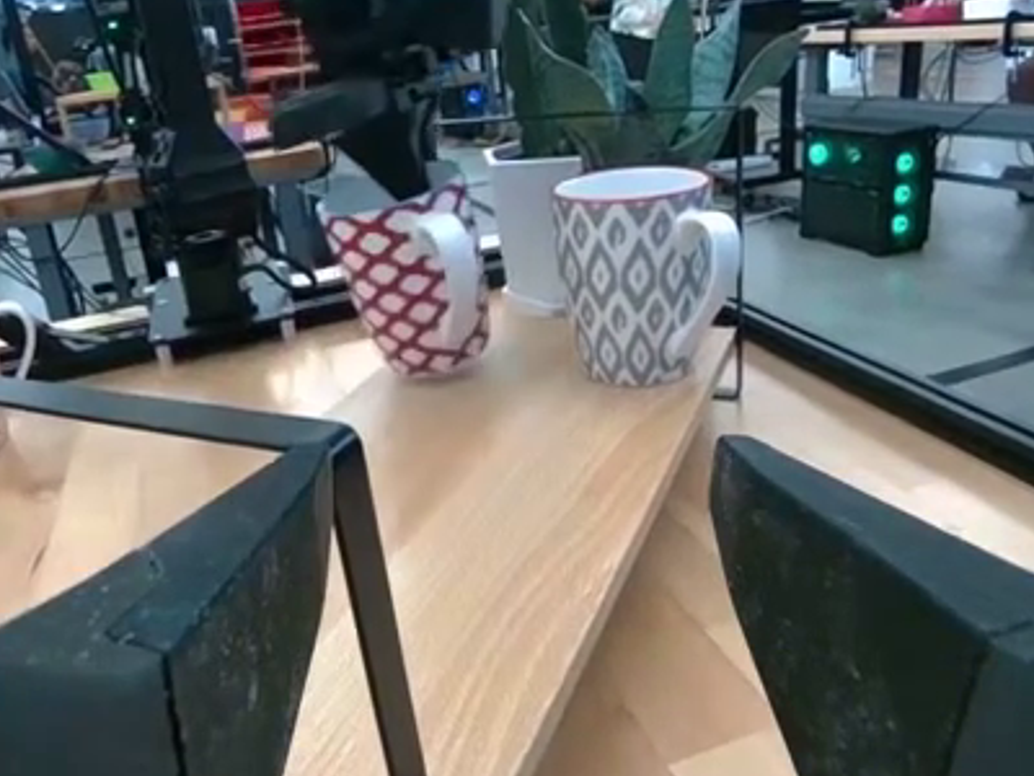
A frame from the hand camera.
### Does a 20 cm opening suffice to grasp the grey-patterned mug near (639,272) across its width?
yes

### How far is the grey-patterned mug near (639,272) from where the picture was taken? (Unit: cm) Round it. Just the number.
42

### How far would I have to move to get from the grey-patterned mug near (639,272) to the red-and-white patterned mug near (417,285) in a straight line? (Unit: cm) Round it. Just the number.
12

